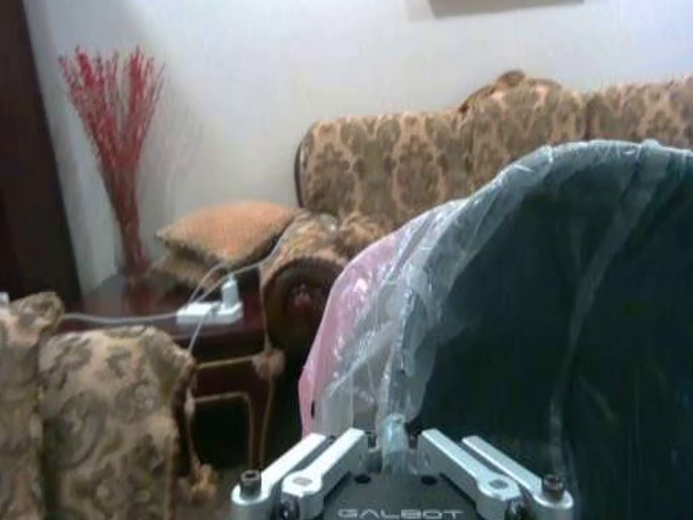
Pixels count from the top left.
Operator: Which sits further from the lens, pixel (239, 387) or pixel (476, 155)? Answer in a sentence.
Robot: Pixel (476, 155) sits farther back.
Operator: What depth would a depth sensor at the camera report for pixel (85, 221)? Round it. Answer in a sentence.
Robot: The depth is 2.2 metres.
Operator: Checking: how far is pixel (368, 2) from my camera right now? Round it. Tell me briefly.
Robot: 2.1 metres from the camera.
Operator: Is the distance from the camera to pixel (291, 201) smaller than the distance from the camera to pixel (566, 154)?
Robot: No
